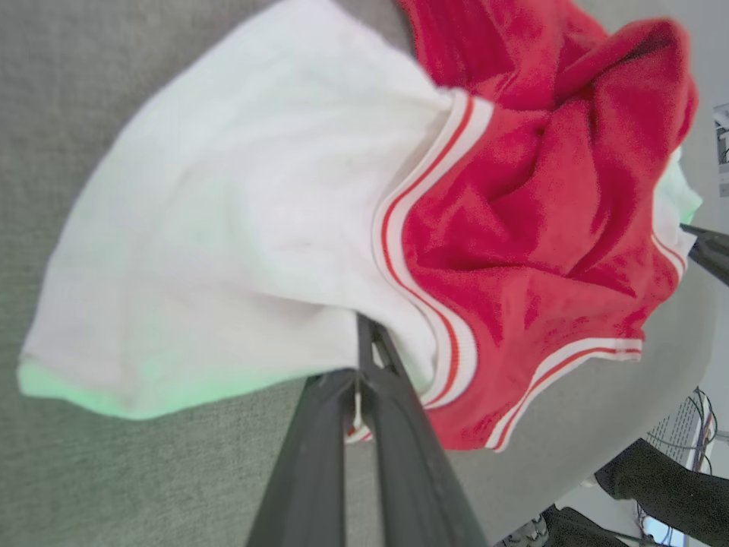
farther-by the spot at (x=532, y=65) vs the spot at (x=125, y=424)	4.9 cm
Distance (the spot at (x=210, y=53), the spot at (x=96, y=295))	7.3 cm
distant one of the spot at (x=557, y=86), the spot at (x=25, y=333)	the spot at (x=557, y=86)
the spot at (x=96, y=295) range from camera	9.5 cm
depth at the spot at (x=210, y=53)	10.1 cm
